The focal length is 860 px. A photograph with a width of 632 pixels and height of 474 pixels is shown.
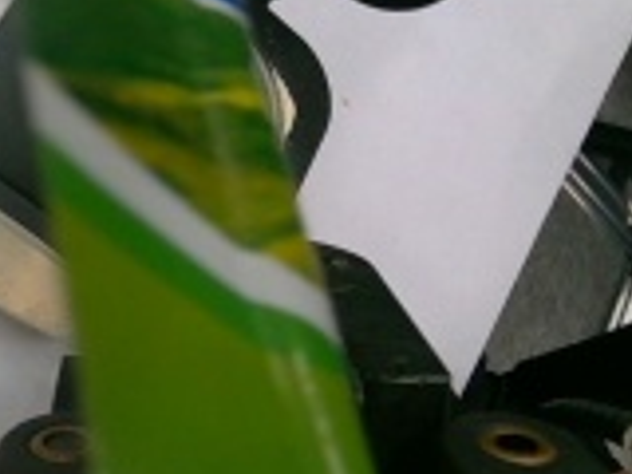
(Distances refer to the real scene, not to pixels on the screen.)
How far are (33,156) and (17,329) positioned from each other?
90 mm

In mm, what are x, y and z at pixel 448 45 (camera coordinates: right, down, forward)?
(50, -75, 361)

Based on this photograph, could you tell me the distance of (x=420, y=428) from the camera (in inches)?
3.36

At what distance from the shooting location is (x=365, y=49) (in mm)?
333

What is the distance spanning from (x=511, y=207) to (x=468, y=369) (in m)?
0.07

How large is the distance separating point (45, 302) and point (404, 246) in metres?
0.15

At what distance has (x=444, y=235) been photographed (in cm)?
34.2

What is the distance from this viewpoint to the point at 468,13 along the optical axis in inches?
14.62

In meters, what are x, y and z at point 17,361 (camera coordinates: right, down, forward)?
(-0.084, 0.035, 0.230)

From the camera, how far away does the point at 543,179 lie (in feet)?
1.25

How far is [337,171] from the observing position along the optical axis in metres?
0.32

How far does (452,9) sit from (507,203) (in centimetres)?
8.0

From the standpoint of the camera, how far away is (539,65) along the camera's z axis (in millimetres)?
392

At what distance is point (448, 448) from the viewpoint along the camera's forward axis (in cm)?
7.9

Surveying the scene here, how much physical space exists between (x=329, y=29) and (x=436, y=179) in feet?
0.23

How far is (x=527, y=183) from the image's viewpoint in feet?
1.23

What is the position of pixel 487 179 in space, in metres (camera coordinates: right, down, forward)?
(0.066, -0.022, 0.361)
